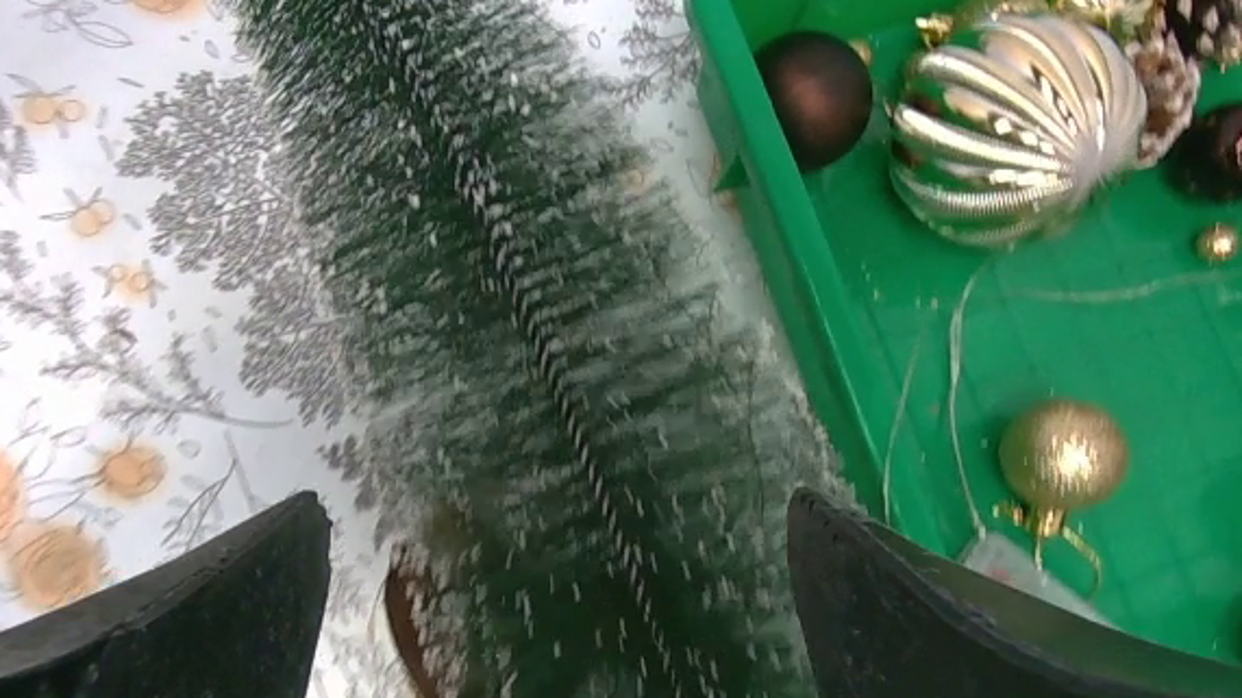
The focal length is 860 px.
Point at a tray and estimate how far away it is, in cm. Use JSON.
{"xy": [1145, 503], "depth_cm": 30.6}
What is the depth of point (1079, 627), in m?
0.09
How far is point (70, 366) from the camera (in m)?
0.29
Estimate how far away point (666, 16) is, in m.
0.33
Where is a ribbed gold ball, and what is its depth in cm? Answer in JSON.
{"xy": [1012, 114], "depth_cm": 25.7}
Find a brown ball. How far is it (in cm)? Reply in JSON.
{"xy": [816, 92], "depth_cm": 27.9}
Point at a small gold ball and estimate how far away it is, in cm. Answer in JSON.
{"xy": [1062, 457], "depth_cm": 27.4}
